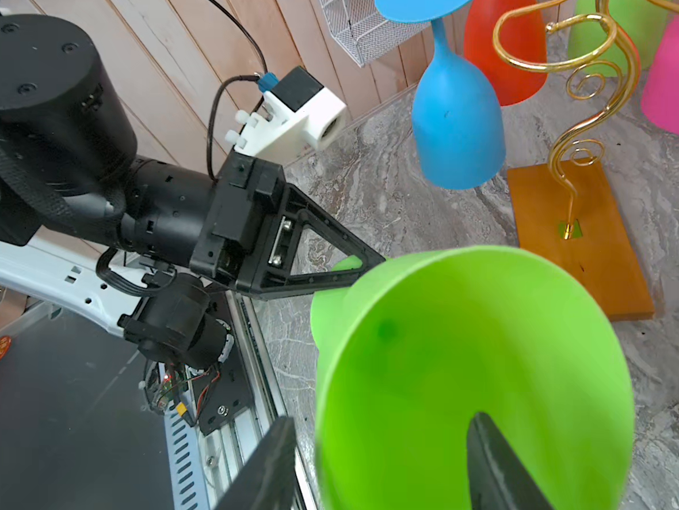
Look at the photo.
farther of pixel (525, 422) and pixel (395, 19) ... Pixel (395, 19).
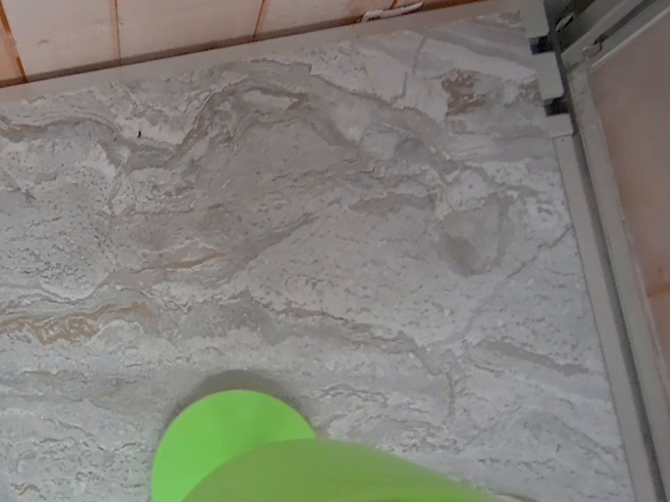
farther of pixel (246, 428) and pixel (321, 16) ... Pixel (321, 16).
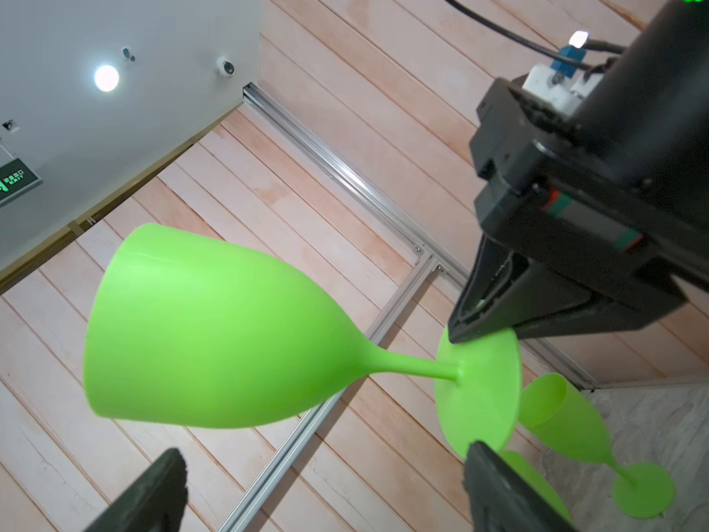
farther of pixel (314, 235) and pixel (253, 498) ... Pixel (314, 235).
